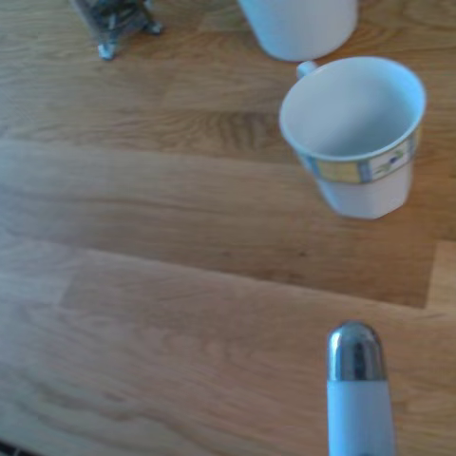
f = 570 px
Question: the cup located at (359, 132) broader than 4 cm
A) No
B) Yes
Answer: B

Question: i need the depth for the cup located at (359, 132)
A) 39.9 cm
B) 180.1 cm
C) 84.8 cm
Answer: A

